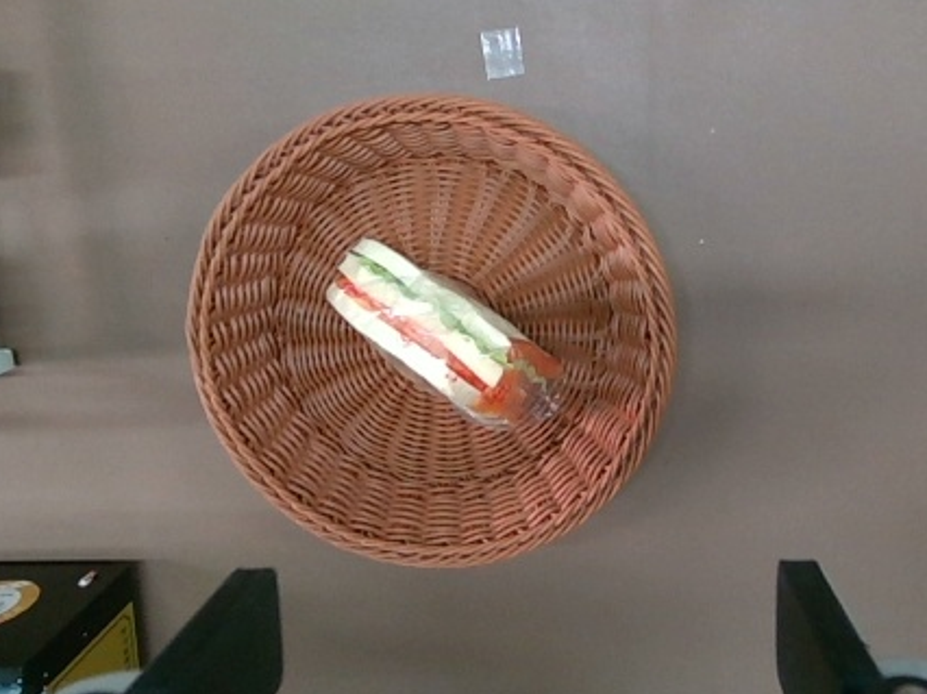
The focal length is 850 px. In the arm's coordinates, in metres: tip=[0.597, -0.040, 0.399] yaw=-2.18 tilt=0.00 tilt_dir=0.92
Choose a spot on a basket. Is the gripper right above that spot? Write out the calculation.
Basket: at (464, 183)
Going straight down, the gripper lands at: (566, 249)
Offset right in the image ≈ -0.064 m
Offset up in the image ≈ 0.043 m
Image right, in the arm's axes = (cos(yaw), sin(yaw)) = (cos(-2.18), sin(-2.18)) = (-0.572, -0.820)
Image up, in the arm's axes = (-sin(yaw), cos(yaw)) = (0.820, -0.572)
Move = offset right × image right + offset up × image up = -0.064 × (-0.572, -0.820) + 0.043 × (0.820, -0.572) = (0.072, 0.028) m
New position = tip + move = (0.597, -0.040) + (0.072, 0.028) = (0.669, -0.012) m
Length of the move = √(0.072² + 0.028²) = 0.077 m
Lined up (within 0.02 m)? 0.077 ≥ 0.02, so no
